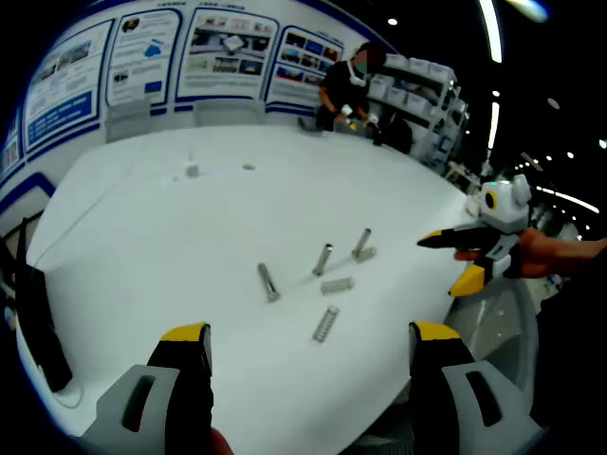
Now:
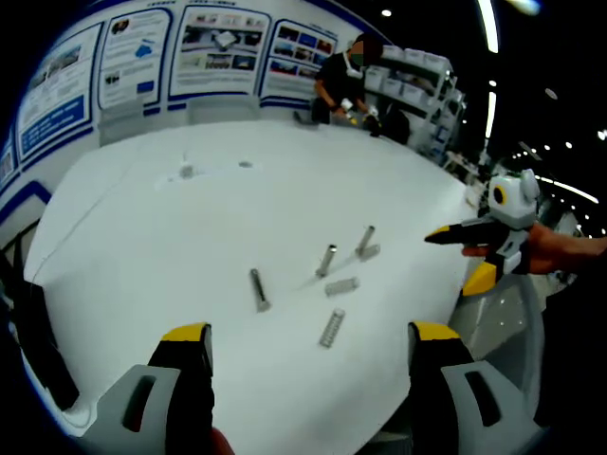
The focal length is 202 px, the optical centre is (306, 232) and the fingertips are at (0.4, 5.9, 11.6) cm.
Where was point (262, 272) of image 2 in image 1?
[268, 266]
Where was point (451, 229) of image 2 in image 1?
[443, 234]
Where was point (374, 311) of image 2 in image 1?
[369, 310]
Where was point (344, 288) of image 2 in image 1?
[340, 287]
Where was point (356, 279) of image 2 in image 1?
[351, 279]
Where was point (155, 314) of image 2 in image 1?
[157, 308]
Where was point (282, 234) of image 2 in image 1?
[282, 234]
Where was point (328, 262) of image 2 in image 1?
[324, 261]
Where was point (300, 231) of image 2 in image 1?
[299, 232]
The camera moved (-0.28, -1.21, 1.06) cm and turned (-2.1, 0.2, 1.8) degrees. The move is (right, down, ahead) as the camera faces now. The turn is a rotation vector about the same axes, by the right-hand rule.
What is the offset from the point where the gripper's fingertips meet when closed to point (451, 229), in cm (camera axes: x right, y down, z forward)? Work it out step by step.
In image 1: (443, 234)
Lens distortion: too large to triangulate
Depth ≈ 24.9 cm
Right of the camera ≈ 22.1 cm
Down from the camera ≈ -0.3 cm
From the fingertips = (right, down, depth) − fingertips = (22.1, -0.3, 24.9) − (0.4, 5.9, 11.6) = (21.7, -6.2, 13.3) cm
Between the fingers? no
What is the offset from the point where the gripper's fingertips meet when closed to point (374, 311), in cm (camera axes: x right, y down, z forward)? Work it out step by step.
In image 1: (369, 310)
Lens distortion: too large to triangulate
Depth ≈ 26.5 cm
Right of the camera ≈ 9.8 cm
Down from the camera ≈ 11.5 cm
From the fingertips = (right, down, depth) − fingertips = (9.8, 11.5, 26.5) − (0.4, 5.9, 11.6) = (9.4, 5.6, 14.9) cm
Between the fingers? no
